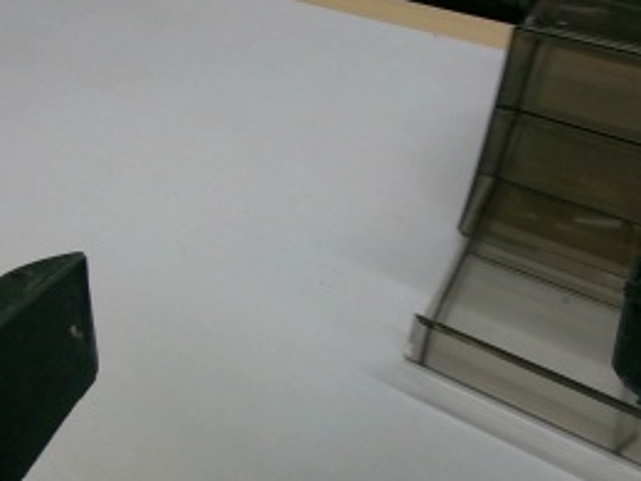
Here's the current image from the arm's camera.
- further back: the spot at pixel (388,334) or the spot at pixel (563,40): The spot at pixel (388,334).
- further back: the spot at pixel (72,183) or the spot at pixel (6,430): The spot at pixel (72,183).
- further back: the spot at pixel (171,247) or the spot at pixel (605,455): The spot at pixel (171,247).
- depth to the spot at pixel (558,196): 22.3 cm.
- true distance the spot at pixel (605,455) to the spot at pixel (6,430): 19.2 cm.
